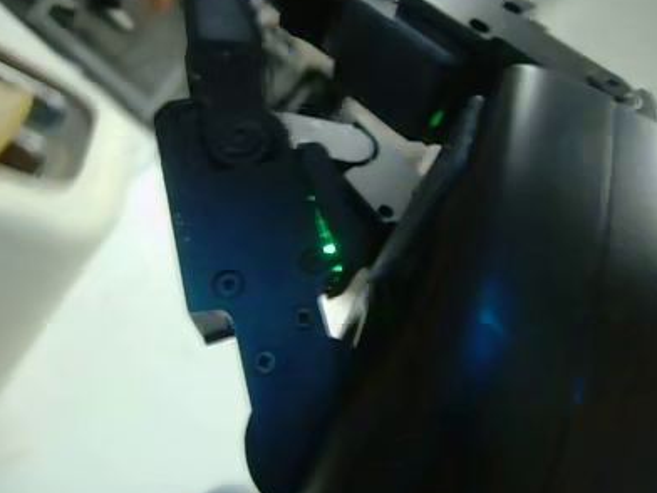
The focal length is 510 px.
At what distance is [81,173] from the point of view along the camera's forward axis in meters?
0.19

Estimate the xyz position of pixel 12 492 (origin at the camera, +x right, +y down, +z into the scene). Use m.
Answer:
(-0.150, 0.116, 0.262)

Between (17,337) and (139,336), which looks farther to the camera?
(139,336)

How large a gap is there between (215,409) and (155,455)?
0.07 m

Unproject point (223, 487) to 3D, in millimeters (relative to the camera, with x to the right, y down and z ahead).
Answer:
(-68, 156, 356)

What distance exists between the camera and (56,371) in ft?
1.07

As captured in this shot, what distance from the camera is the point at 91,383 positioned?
33.9 centimetres

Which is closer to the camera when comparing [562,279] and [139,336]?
[562,279]

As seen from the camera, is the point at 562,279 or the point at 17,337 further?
the point at 17,337

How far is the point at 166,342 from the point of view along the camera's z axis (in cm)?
41.4

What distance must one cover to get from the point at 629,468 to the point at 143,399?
35.1 cm

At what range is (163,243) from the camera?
0.51 meters

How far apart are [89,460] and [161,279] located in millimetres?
185

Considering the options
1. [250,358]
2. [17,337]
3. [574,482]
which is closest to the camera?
[574,482]

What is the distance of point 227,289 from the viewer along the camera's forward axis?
7.6 cm

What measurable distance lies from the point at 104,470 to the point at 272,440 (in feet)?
0.91

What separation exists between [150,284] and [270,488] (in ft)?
1.32

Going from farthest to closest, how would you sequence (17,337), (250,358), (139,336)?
(139,336), (17,337), (250,358)

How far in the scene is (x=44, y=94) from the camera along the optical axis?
19.8 centimetres

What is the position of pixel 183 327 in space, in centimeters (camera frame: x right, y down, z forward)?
(-12.0, 6.6, 43.8)

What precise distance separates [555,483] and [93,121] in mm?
217

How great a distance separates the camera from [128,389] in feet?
1.17

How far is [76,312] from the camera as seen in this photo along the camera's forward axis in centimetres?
37.0
